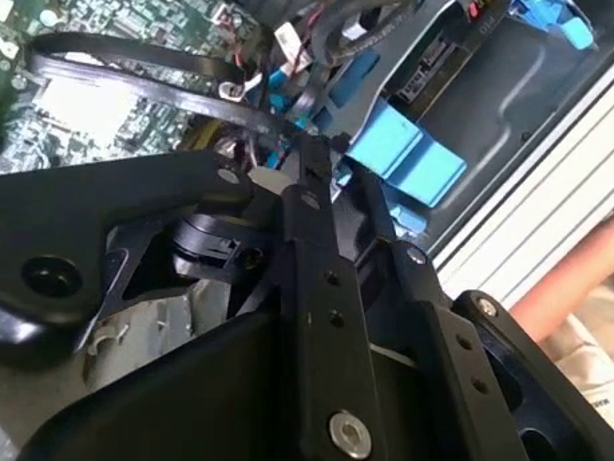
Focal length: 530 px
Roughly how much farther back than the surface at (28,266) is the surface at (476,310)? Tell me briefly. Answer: Something like 43 mm.
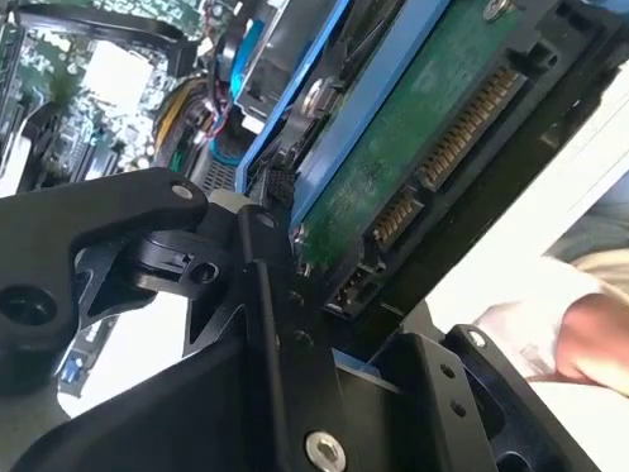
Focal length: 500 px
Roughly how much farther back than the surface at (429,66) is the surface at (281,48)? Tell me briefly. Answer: Something like 164 mm.
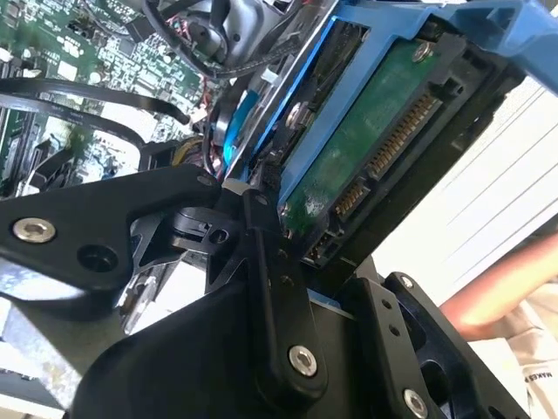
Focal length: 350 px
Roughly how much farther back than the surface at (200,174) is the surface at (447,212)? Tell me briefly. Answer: Something like 282 mm.
